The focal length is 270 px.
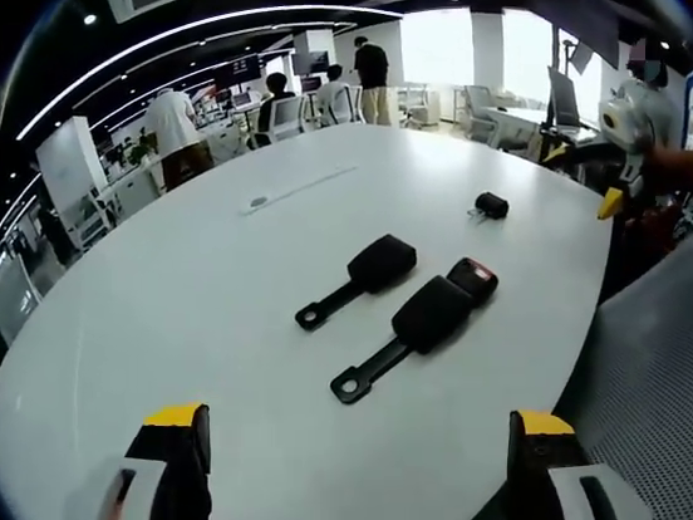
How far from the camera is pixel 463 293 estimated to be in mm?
246

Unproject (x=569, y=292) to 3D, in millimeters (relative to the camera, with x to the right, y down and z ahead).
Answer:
(287, 34, 254)

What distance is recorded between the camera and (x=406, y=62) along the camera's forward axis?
3.507 m

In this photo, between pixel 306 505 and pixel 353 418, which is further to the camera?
pixel 353 418

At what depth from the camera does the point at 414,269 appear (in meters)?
0.320

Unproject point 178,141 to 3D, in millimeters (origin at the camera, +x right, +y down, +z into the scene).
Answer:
(-1418, -1037, 1776)

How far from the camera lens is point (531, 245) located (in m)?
0.330

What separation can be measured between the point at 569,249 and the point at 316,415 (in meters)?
0.426

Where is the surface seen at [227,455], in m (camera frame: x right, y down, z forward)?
(-0.107, 0.167, 0.170)

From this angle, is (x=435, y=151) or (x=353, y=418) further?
(x=435, y=151)

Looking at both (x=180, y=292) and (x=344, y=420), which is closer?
(x=344, y=420)

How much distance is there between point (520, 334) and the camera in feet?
0.742

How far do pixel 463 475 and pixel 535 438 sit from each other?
0.438 feet

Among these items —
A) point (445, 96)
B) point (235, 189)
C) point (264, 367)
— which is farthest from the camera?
point (445, 96)

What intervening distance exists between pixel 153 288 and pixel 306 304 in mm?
286

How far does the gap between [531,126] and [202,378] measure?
2.629 m

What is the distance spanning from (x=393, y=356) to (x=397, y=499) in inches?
5.13

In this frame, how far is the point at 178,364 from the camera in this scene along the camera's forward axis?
0.811ft

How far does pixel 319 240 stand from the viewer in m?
0.391

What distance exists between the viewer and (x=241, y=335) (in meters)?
0.272

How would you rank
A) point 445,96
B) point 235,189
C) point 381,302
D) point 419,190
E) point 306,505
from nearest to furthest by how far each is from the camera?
point 306,505 < point 381,302 < point 419,190 < point 235,189 < point 445,96

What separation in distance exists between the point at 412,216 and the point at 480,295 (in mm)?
192

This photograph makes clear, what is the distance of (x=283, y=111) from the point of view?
1919mm
